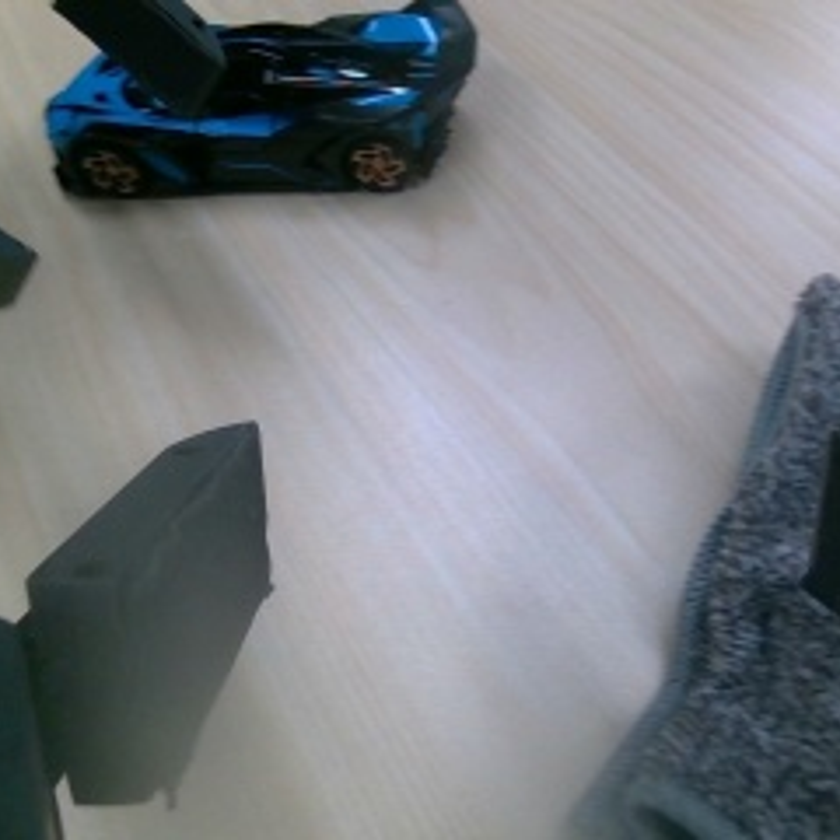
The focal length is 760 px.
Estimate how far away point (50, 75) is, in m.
0.30
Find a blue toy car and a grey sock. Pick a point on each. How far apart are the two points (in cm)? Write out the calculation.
Blue toy car: at (260, 96), depth ≈ 24.3 cm
Grey sock: at (768, 628), depth ≈ 14.4 cm
Gap in the image plane ≈ 18.9 cm
Depth gap = 24.3 − 14.4 = 9.9 cm
Total distance = √(gap in the image plane² + depth gap²) = √(18.9² + 9.9²) = 21.3 cm
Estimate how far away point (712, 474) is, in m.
0.19
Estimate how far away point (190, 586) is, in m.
0.07
